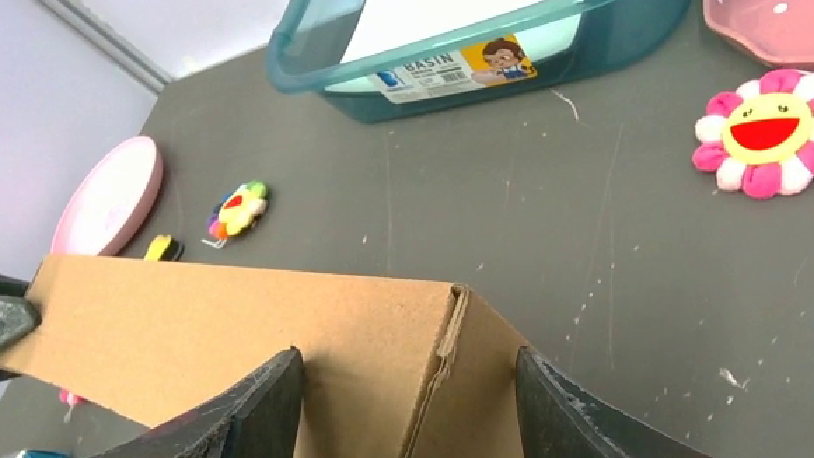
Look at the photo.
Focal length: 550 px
**Question:** Which way should the gripper drift, right or left, to bump into the flower toy at 772,136?
**Answer:** Right

**Question:** Turned upside down, would this picture show the flower toy at 772,136 on the gripper's right?
**Answer:** No

